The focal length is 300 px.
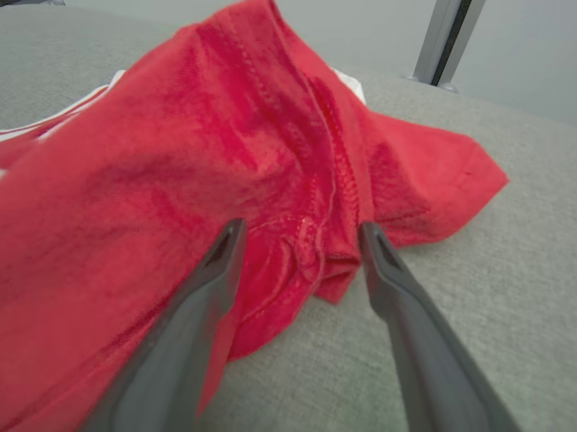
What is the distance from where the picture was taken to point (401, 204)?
11.2 cm

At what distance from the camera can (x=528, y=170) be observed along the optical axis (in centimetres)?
16.7

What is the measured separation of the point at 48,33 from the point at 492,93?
1.939 ft

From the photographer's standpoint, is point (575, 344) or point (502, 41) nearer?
point (575, 344)

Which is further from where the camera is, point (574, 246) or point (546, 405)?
point (574, 246)

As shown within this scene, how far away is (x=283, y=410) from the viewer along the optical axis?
9.1cm

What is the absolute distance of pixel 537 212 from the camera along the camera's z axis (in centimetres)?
14.3

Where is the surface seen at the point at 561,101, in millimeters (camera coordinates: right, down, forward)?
(421, -177, 416)

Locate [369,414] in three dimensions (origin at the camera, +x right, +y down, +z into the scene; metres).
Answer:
(0.025, 0.062, 0.090)

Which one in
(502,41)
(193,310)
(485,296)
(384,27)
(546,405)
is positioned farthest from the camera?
(384,27)

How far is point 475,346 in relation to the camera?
0.333 ft

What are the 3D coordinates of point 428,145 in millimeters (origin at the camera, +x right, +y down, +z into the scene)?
(60, -30, 122)

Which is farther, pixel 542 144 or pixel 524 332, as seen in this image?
pixel 542 144

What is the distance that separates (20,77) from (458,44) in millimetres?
540

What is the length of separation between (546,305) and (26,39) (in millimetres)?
429

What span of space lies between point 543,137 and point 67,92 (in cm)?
33.5

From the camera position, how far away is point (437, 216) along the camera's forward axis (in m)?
0.113

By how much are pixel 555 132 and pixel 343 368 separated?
24.1 centimetres

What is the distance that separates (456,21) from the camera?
42.6 centimetres

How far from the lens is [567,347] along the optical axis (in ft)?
0.333

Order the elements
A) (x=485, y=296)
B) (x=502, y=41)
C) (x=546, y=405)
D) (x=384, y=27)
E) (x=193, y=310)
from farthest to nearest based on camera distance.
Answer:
1. (x=384, y=27)
2. (x=502, y=41)
3. (x=485, y=296)
4. (x=546, y=405)
5. (x=193, y=310)

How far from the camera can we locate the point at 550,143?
19.2 cm
